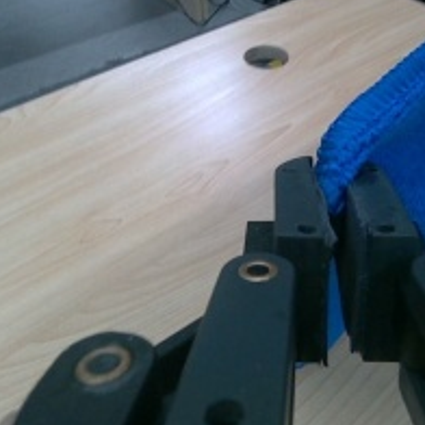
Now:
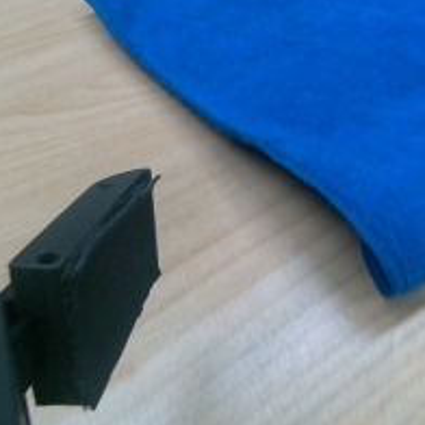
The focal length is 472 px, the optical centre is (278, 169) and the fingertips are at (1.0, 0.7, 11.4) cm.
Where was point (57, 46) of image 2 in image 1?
[57, 274]
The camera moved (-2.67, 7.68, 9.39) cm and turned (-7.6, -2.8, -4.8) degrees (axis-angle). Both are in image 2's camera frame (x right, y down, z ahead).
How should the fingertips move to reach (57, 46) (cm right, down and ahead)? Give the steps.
Same point in image 1: (57, 274)
Lens distortion: small
With the camera's turn undone = (57, 274) rotated by (7.6, 2.8, 4.8) degrees = (83, 191)
Parallax in y = 191 - 46 = 145 px
Pixels from centre = 191 - 169 = 22 px
Depth = (focal length * move down - pixels from centre * move ahead) / parallax = (472 * 7.68 - 22 * 9.39) / 145 = (3624.96 - 206.58) / 145 = 3418.38 / 145 = 23.6 cm
Right of the camera = (x - centre x) * depth / focal length = (57 - 278) * 23.6 / 472 = -11.1 cm
Down from the camera = (y - centre y) * depth / focal length = (46 - 169) * 23.6 / 472 = -6.2 cm
From the fingertips = (right, down, depth) - fingertips = (-11.1, -6.2, 23.6) - (1.0, 0.7, 11.4) = (-12.1, -6.9, 12.2) cm
Would closing now pinch that exact spot? no
